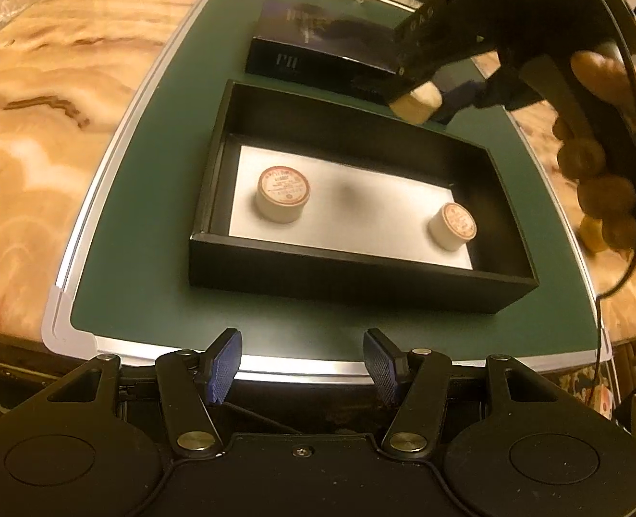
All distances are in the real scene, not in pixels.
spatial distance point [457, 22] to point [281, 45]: 0.249m
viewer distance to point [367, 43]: 0.395m
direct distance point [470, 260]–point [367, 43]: 0.294m
